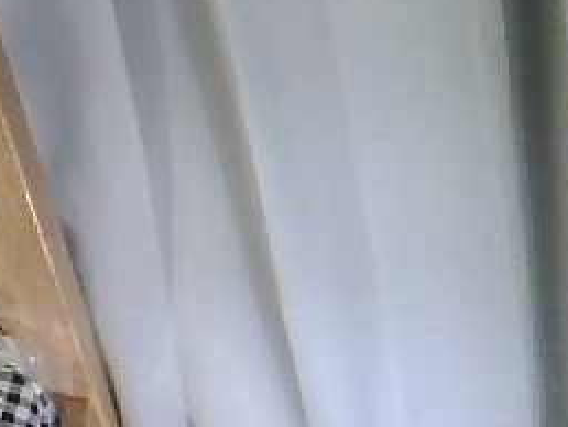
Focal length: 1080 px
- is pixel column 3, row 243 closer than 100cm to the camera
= Yes
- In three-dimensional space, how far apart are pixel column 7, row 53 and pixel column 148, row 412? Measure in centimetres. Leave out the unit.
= 35.6
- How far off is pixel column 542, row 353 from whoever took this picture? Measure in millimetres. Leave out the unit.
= 1244
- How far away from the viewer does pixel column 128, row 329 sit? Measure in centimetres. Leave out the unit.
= 100.6
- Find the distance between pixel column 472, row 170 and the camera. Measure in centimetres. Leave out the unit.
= 97.5
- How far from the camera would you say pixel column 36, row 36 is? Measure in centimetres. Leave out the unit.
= 91.8
